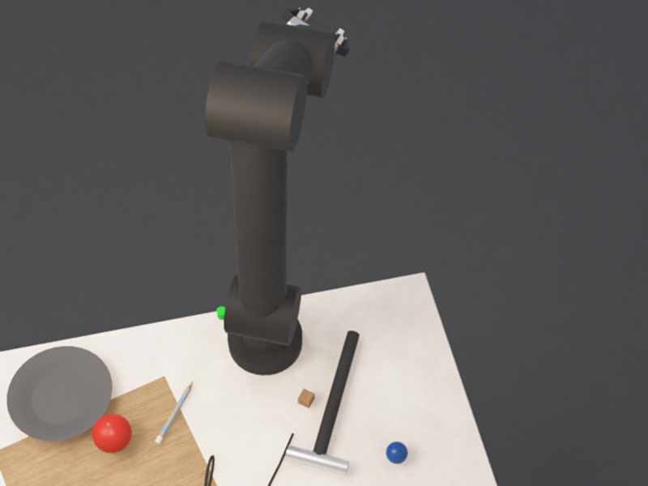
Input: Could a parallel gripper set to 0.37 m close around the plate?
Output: Yes
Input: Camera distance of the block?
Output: Roughly 1.77 m
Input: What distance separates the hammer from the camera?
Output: Roughly 1.74 m
